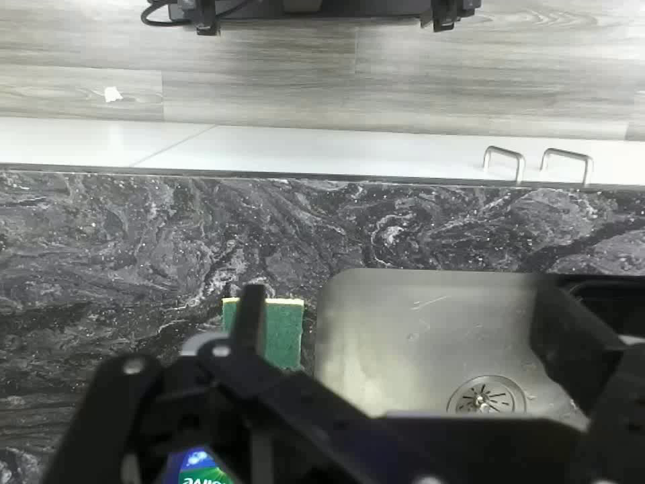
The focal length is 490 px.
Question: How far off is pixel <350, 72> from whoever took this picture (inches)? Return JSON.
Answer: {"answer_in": 28.2}

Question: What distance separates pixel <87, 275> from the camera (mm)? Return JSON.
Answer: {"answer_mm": 483}

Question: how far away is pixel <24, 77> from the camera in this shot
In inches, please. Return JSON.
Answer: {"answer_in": 26.7}

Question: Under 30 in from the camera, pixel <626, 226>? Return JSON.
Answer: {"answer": true}

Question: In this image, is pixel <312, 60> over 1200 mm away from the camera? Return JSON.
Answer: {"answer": false}

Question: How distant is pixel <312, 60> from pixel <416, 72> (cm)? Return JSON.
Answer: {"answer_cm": 15.3}

